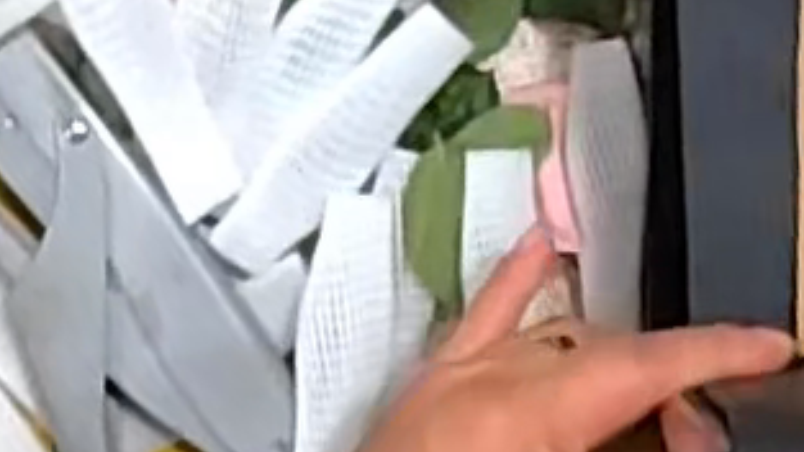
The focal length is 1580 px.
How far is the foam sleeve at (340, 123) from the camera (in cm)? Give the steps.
Endpoints: (453, 25), (224, 261)
Physical size ~ 8.9 cm
Apparent size = sqrt((453 - 224)**2 + (261 - 25)**2) = 329 px
Depth = focal length * physical size / apparent size = 1580 * 8.9 / 329 = 42.7 cm
